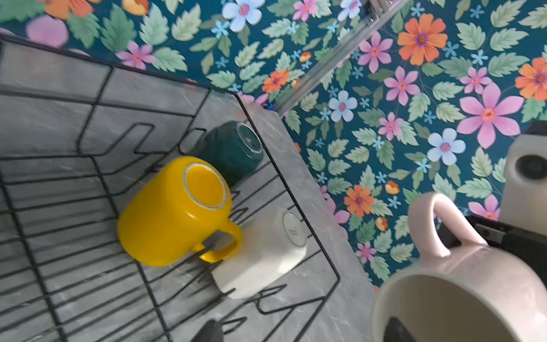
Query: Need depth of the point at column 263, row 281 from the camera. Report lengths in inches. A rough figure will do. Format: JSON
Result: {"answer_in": 14}
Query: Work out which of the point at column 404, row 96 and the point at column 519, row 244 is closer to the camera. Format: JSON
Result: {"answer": "point at column 519, row 244"}
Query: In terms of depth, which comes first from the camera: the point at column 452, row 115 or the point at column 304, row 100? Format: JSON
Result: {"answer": "point at column 452, row 115"}
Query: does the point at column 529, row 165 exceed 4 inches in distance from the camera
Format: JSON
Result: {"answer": true}
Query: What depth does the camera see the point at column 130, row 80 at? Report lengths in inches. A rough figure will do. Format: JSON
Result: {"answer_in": 20}
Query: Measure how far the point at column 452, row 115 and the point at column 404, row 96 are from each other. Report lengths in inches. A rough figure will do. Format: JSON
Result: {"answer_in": 5}
